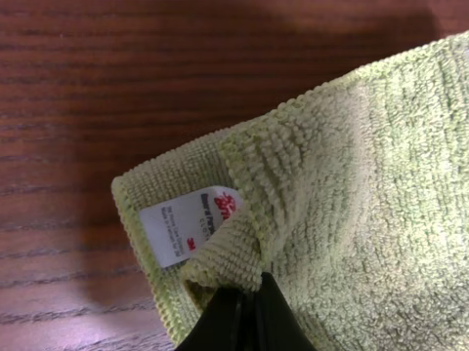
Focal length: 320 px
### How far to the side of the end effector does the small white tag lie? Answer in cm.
Left by 1.9 centimetres.

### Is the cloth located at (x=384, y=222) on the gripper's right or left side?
Right.

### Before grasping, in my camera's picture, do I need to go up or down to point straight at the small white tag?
Up.

